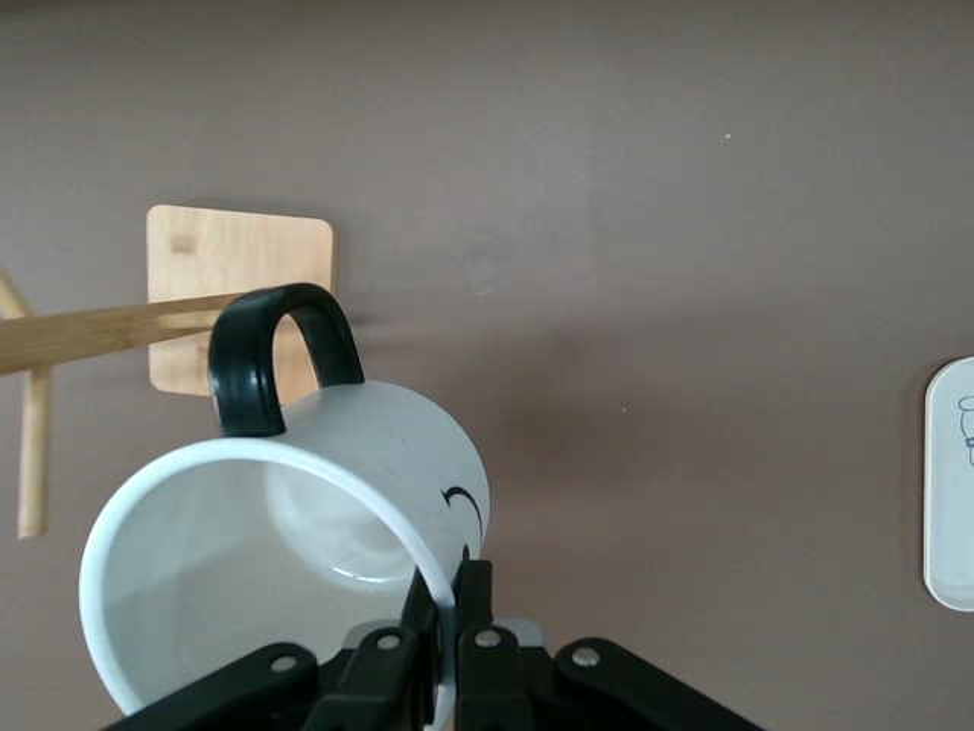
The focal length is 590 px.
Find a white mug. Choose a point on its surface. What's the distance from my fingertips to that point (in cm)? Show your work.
Where the fingertips would meet: pixel (454, 595), depth ≈ 16.4 cm
White mug: pixel (259, 536), depth ≈ 19.5 cm
Ahead = object depth − fingertip depth = 19.5 − 16.4 = 3.1 cm
Right of the fingertips ≈ -6.7 cm
Down from the fingertips ≈ -0.8 cm
Straight-line distance = √(ahead² + right² + down²) = √(3.1² + (-6.7)² + (-0.8)²) = 7.4 cm
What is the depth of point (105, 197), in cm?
49.7
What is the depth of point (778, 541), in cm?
50.5
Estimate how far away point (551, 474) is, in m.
0.511
